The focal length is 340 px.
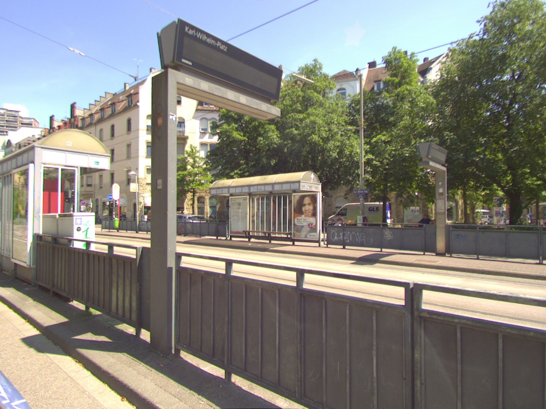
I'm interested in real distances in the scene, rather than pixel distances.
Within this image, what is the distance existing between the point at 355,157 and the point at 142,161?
30.1 m

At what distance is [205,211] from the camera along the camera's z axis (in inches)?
1784

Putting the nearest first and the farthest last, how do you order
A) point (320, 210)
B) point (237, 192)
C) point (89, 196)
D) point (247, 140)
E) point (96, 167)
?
point (96, 167) → point (320, 210) → point (237, 192) → point (247, 140) → point (89, 196)

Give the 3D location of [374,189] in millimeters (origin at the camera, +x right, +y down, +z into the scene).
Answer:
(7364, -1049, 25046)

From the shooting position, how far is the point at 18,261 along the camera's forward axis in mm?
6316

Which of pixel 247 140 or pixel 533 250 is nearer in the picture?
pixel 533 250

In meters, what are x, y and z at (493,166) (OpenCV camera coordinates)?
(11.66, -1.94, 18.47)

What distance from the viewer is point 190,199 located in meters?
45.1

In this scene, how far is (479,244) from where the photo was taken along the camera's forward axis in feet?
32.9

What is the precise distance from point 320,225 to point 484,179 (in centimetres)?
1205

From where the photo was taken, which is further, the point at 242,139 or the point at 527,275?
the point at 242,139

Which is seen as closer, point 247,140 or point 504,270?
point 504,270

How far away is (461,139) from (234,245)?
12.6m

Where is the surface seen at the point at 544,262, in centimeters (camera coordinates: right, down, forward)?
(701, 146, 908)

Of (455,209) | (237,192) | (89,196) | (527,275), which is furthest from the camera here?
(89,196)

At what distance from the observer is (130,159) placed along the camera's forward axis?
4461 cm

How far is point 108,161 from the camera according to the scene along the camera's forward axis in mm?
7151

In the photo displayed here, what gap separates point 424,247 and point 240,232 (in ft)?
26.9

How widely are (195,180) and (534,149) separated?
32558 mm

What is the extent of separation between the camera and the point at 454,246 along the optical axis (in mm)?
10471

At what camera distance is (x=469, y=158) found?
16676 millimetres

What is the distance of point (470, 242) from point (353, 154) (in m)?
14.4

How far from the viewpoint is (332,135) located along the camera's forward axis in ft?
79.1
